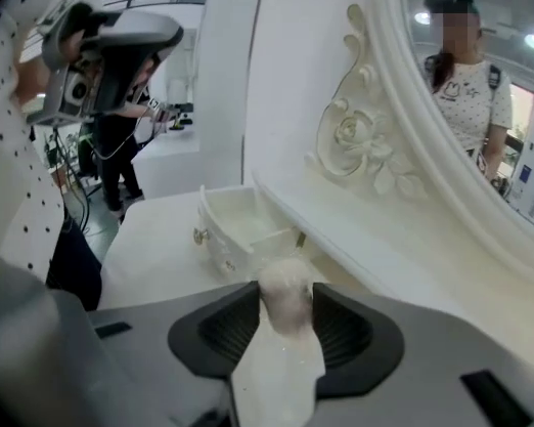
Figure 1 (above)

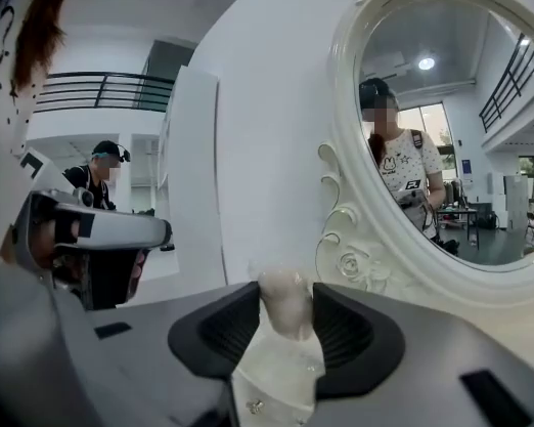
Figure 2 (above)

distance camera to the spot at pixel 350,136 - 21.6 centimetres
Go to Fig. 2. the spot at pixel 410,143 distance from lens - 17.3 centimetres
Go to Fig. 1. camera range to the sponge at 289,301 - 10.1 centimetres
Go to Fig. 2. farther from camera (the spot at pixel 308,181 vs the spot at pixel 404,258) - the spot at pixel 308,181
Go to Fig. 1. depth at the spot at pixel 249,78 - 65.1 centimetres
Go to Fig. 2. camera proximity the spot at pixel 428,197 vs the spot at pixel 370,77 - the spot at pixel 428,197
